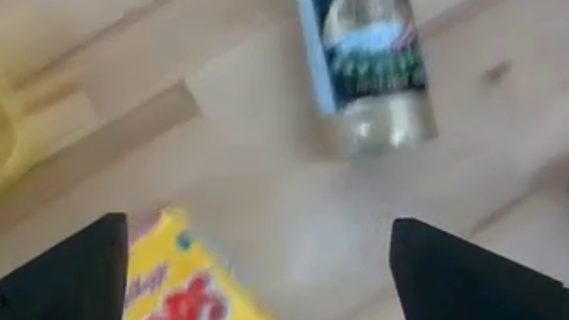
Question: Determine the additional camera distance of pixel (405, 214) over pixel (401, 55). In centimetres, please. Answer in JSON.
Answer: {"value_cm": 5.5}

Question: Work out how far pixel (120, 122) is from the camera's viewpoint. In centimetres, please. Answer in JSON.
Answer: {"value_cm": 31.0}

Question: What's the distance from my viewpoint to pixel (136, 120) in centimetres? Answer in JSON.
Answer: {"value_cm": 31.2}

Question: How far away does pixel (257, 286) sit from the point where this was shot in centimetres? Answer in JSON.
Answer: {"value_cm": 31.8}

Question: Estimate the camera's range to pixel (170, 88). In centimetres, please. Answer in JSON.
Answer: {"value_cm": 31.6}

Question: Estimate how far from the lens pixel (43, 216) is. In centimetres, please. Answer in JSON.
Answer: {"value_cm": 30.0}

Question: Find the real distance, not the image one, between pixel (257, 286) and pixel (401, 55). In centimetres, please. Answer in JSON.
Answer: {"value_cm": 14.8}

